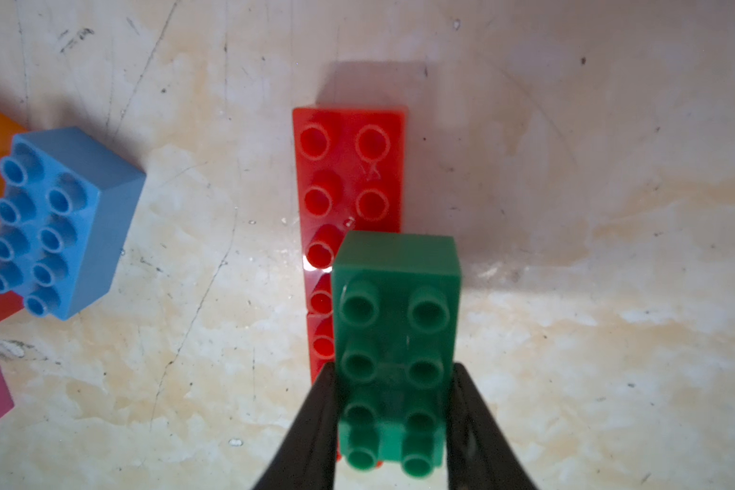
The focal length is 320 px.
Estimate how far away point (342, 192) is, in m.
0.096
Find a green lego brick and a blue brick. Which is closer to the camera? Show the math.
Green lego brick: at (395, 280), depth ≈ 7.9 cm
Blue brick: at (66, 206), depth ≈ 11.0 cm
Comparison: 7.9 < 11.0
Closer to the camera: green lego brick
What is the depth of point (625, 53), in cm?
9.5
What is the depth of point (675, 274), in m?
0.112
